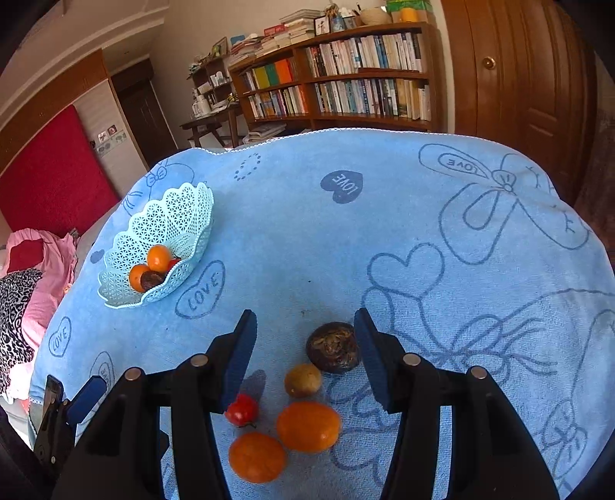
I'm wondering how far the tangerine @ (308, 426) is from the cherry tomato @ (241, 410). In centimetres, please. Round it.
5 centimetres
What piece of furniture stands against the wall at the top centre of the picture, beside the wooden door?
It is a wooden bookcase filled with books.
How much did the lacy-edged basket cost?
Can't tell from the photo.
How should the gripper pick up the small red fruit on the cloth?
Gently, with a light squeeze to avoid crushing it.
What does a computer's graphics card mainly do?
It renders the images and video that are shown on the screen.
